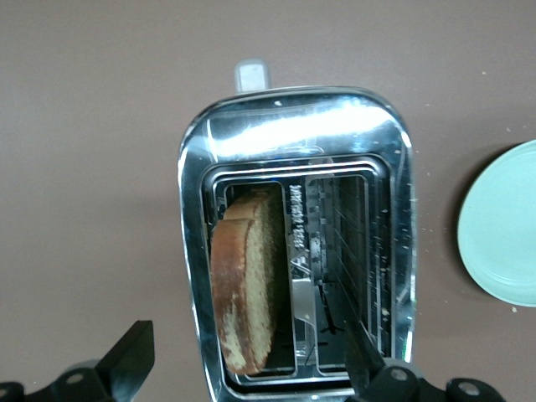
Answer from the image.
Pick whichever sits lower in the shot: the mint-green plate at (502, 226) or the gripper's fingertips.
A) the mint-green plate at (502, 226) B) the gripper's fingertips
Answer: B
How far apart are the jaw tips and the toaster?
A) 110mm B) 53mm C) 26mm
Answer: A
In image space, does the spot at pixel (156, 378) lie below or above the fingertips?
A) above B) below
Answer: B
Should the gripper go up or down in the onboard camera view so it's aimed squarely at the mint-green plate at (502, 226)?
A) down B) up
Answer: B
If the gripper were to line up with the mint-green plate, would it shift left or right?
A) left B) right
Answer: B
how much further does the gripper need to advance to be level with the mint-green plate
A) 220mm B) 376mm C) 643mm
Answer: A
